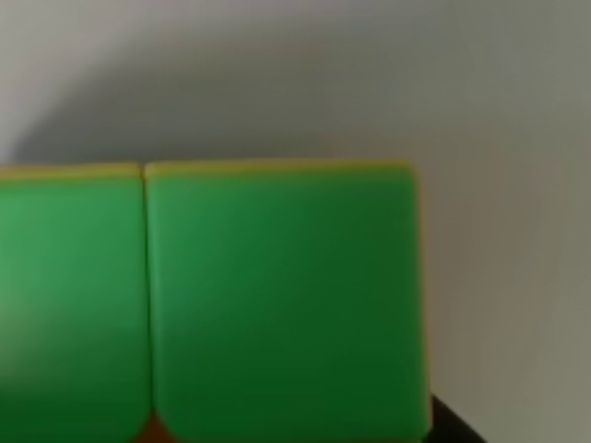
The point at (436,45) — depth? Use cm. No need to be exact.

16 centimeters

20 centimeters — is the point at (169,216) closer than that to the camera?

yes

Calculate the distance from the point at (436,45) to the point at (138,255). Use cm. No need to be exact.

9 centimeters

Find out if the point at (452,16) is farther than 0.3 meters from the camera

no

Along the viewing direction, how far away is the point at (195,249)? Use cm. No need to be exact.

8 centimeters

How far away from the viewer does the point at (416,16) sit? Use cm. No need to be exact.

15 centimeters

